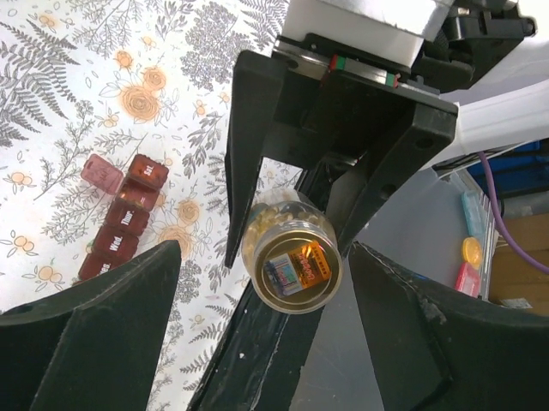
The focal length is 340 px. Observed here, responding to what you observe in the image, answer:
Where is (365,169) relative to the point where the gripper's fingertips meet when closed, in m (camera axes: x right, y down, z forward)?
(0.054, -0.039, 0.030)

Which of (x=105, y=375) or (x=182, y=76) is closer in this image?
(x=105, y=375)

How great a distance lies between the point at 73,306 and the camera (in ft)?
0.251

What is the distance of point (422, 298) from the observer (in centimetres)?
8.3

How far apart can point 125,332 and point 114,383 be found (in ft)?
0.041

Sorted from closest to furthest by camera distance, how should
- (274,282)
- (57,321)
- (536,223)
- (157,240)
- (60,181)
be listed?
(57,321), (274,282), (60,181), (157,240), (536,223)

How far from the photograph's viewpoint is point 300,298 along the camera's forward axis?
0.148 metres

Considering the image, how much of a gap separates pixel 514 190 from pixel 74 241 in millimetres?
2610

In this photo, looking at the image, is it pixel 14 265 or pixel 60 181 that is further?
pixel 60 181

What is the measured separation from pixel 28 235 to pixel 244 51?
0.289 meters

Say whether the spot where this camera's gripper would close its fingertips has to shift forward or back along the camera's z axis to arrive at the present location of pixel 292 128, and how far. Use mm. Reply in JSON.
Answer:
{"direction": "forward", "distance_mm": 39}

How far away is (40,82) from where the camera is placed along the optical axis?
0.341 metres

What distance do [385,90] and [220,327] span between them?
0.338 meters

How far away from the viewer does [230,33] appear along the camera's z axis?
0.498 m

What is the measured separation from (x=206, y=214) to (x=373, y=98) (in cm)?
30.1

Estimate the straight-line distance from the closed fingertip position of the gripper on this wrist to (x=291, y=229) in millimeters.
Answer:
15

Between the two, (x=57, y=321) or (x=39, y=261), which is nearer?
(x=57, y=321)

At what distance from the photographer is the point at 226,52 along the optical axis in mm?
487

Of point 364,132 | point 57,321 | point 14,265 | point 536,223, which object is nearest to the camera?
point 57,321

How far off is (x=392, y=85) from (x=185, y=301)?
0.322m

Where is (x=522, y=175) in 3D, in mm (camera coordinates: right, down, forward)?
(1639, -215, 2135)

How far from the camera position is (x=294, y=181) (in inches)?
20.20

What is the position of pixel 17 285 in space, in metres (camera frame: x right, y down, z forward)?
(-0.224, 0.069, 0.298)

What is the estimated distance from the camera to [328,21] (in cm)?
13.5

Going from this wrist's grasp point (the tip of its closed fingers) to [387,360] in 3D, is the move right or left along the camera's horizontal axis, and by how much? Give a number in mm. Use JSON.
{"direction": "right", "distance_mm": 38}

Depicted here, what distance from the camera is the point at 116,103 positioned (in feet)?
1.251

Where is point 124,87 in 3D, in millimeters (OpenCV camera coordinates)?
(-167, -142, 391)
